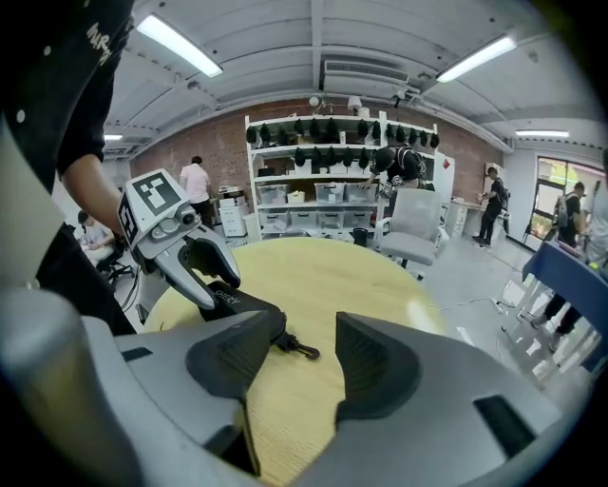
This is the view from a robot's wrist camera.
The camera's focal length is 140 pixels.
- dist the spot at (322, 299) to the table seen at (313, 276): 7.4 centimeters
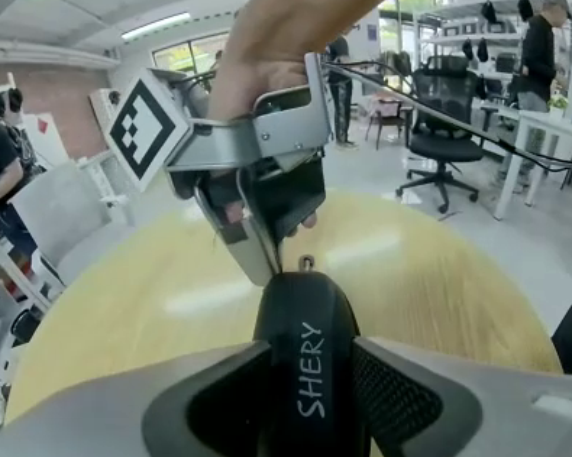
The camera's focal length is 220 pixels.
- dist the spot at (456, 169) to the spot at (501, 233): 102.7 centimeters
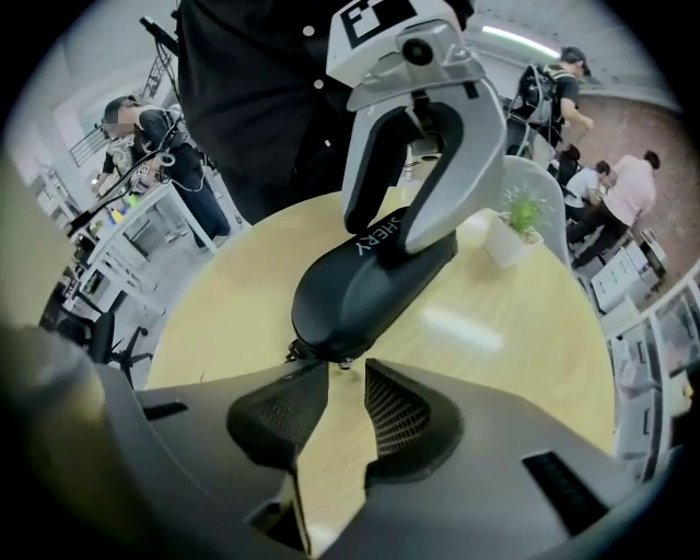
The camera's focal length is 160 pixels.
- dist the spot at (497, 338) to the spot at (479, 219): 18.0 centimeters
